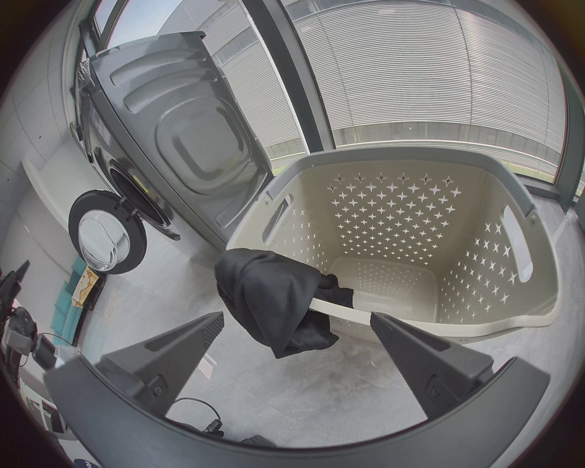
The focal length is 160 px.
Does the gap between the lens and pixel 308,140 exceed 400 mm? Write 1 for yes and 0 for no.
1
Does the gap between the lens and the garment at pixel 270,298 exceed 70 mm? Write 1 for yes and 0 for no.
1
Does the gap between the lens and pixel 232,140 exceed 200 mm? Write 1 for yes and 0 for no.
1
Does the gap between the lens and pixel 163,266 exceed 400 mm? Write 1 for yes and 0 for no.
1
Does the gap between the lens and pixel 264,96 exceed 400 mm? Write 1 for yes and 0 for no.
1
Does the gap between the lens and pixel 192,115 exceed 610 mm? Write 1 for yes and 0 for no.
0
